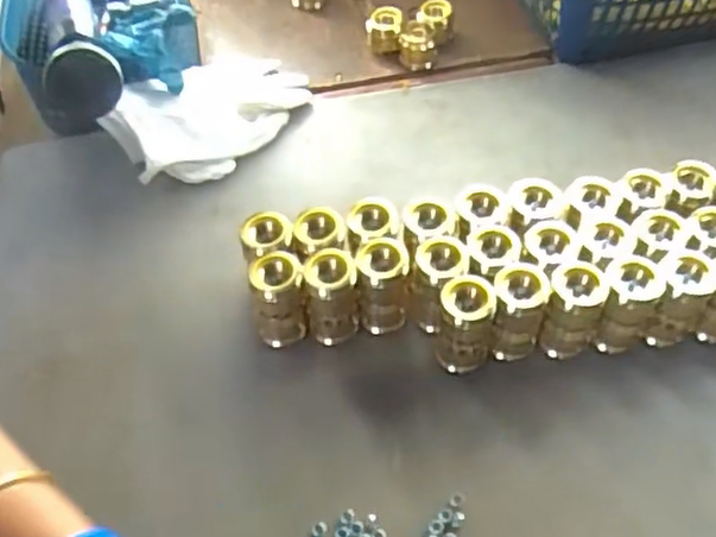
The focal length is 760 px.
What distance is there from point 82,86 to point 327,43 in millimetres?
253

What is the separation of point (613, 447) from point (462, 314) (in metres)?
0.115

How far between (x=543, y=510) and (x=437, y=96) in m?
0.340

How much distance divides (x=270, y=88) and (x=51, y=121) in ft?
0.600

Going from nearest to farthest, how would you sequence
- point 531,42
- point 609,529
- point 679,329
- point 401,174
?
point 609,529
point 679,329
point 401,174
point 531,42

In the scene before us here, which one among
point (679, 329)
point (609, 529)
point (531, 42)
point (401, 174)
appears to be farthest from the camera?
point (531, 42)

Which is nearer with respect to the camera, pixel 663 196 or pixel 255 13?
pixel 663 196

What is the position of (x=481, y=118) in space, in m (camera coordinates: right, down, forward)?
(0.096, -0.117, 0.592)

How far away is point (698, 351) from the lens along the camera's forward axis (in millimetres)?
472

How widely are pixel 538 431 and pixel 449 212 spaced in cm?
14.2

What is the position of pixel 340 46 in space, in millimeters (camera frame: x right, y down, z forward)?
(-16, -196, 675)

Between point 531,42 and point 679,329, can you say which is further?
point 531,42

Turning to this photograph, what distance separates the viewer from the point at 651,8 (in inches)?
22.79

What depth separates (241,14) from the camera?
0.717 m

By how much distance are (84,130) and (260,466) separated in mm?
331

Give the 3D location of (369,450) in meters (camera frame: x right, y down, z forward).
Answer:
(0.007, 0.105, 0.439)

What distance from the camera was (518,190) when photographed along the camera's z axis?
0.474 meters

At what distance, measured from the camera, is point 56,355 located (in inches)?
18.41

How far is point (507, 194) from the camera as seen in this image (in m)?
0.472

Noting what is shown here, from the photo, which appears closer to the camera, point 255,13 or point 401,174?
point 401,174

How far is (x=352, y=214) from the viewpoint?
18.43 inches

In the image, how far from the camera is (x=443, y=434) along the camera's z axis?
1.454ft

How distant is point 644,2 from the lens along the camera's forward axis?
1.878 feet
